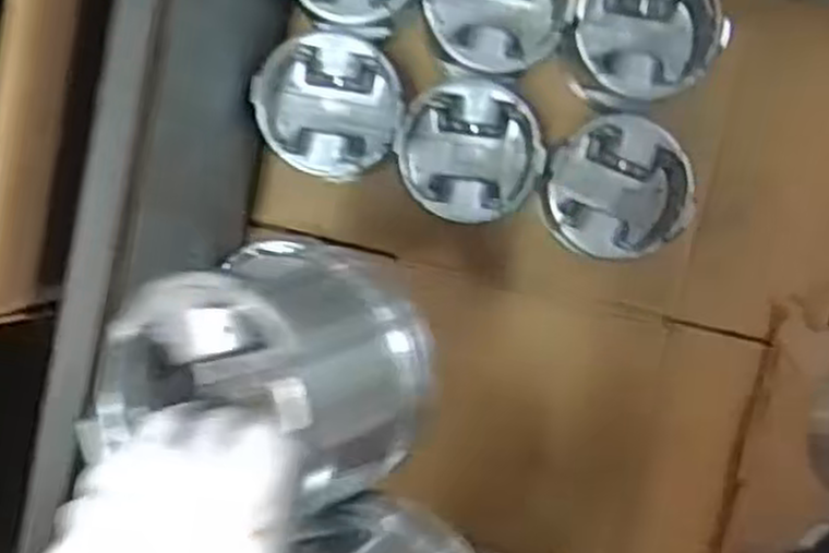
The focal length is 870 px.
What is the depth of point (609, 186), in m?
0.607
